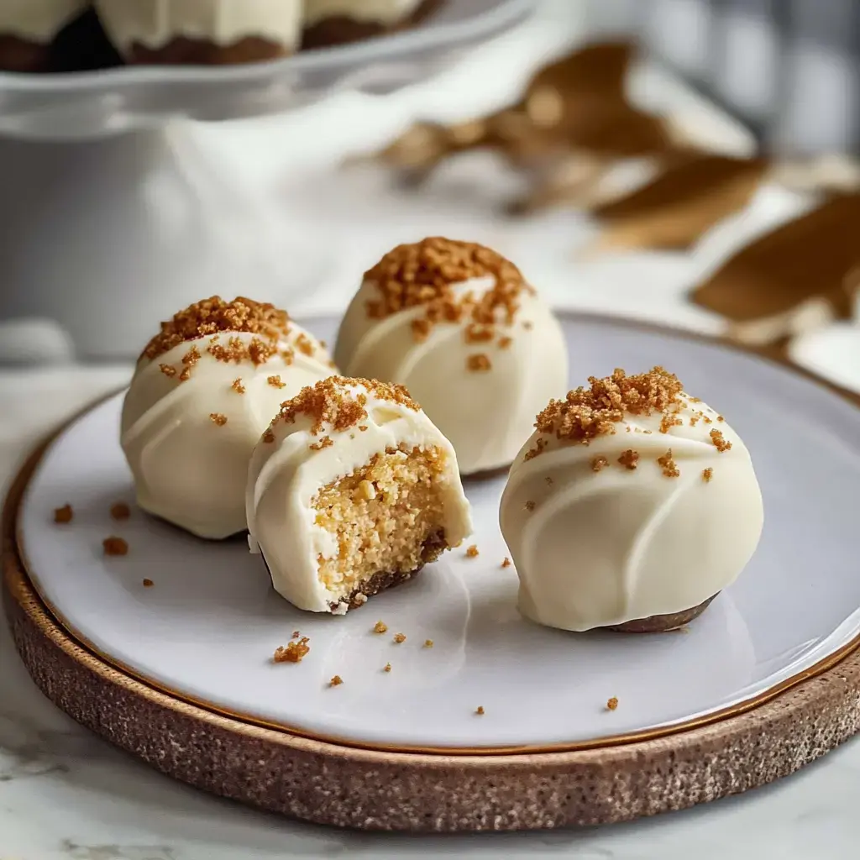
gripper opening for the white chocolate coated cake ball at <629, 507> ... 4.0 centimetres
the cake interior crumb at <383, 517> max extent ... 2.7 centimetres
